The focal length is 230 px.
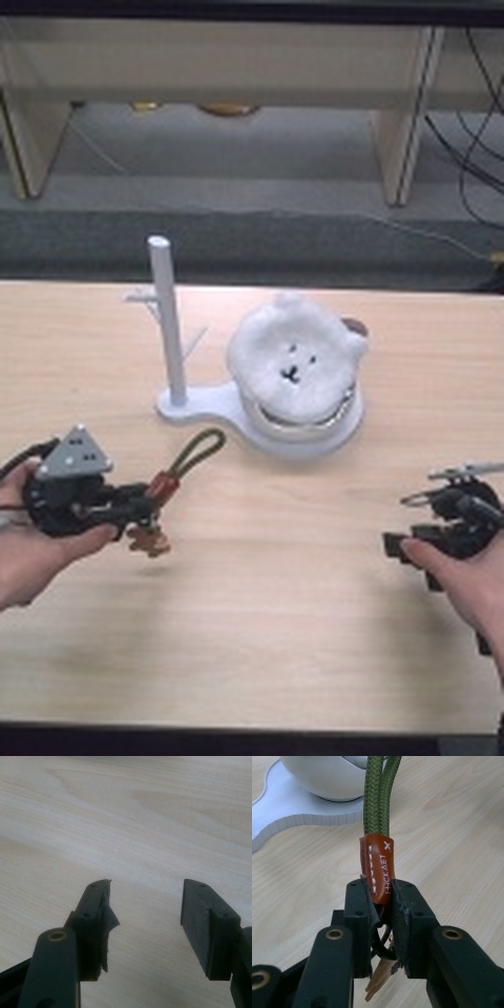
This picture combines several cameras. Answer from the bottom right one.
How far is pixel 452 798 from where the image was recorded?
33.3 cm

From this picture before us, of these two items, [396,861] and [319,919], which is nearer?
[319,919]

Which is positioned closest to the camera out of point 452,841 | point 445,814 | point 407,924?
point 407,924

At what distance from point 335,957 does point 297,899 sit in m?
0.160

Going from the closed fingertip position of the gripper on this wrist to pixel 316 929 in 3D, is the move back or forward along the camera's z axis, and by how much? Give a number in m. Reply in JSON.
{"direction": "forward", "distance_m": 0.079}

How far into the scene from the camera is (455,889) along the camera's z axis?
239 millimetres

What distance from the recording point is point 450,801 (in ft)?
1.077

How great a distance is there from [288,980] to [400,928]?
42 millimetres

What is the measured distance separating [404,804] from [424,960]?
26.7 cm

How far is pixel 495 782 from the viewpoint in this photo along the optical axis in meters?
0.372

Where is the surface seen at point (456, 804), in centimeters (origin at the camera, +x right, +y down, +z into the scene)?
(10.8, -10.8, 32.5)

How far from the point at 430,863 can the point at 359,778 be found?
11.6cm

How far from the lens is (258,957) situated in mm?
173

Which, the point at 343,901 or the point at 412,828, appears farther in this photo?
the point at 412,828

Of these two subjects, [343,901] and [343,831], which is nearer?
[343,901]

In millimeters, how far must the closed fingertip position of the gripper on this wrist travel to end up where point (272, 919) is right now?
124

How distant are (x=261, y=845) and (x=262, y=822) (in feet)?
0.082

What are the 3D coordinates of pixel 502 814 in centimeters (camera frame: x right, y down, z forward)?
(17.1, -9.4, 32.6)

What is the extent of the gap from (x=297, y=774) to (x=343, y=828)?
7.4 cm

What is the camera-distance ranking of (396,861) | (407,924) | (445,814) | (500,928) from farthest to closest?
(445,814) → (396,861) → (500,928) → (407,924)

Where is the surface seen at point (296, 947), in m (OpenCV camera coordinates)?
(-0.067, 0.054, 0.181)

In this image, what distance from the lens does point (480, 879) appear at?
0.827 feet

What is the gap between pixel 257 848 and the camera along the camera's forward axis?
0.760ft

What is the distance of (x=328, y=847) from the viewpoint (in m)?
0.248

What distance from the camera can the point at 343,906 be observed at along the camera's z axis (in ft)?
0.685

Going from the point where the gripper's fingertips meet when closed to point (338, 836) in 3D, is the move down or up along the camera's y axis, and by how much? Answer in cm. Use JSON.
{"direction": "up", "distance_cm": 6.0}

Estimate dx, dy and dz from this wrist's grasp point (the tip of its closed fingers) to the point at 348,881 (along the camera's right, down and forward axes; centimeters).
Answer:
(-3.1, -0.8, 11.2)
